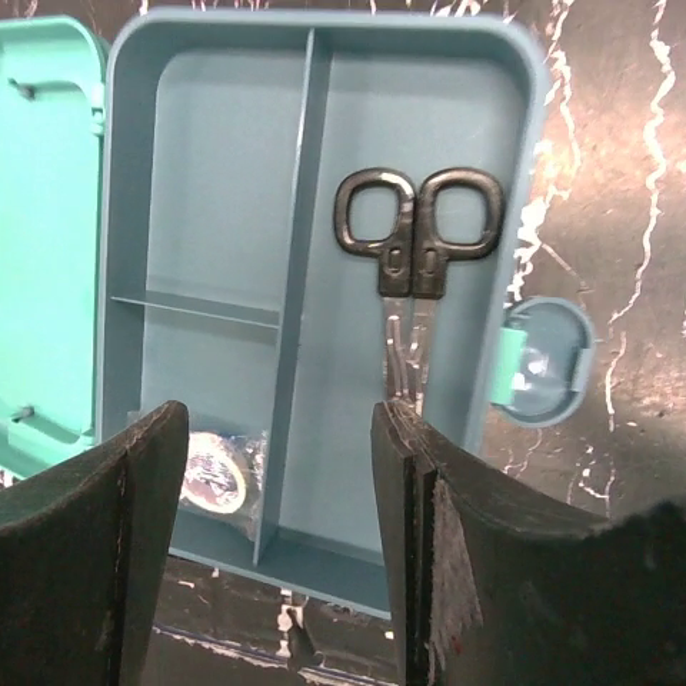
Where is the small whitish tape roll @ (215, 486) left-right relative to the gripper fingers, and how far?
Left 3.2 centimeters.
What lateral offset do the fingertips have to make up to be aligned with the scissors @ (415, 256)?
Right 4.9 centimeters.
Give the depth of the scissors @ (415, 256) relative to the camera.
Approx. 20.9 centimeters.
